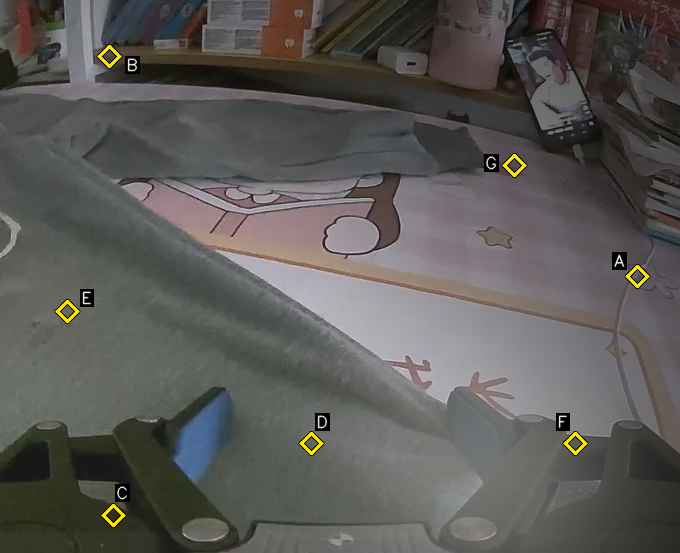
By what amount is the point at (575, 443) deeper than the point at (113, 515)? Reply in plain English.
Measured from the camera, the point at (575, 443) sits behind the point at (113, 515) by 2.6 cm.

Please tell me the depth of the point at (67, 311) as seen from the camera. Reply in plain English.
Seen from the camera, the point at (67, 311) lies at a depth of 16.2 cm.

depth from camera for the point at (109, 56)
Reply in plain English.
Measured from the camera, the point at (109, 56) is 56.9 cm away.

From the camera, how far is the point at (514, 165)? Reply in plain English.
The camera sees the point at (514, 165) at a depth of 40.4 cm.

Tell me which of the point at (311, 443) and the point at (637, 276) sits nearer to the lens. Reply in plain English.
In the depth comparison of the point at (311, 443) and the point at (637, 276), the closer one is the point at (311, 443).

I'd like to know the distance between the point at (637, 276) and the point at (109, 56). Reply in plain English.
The point at (109, 56) lies at a distance from the point at (637, 276) of about 71.4 cm.

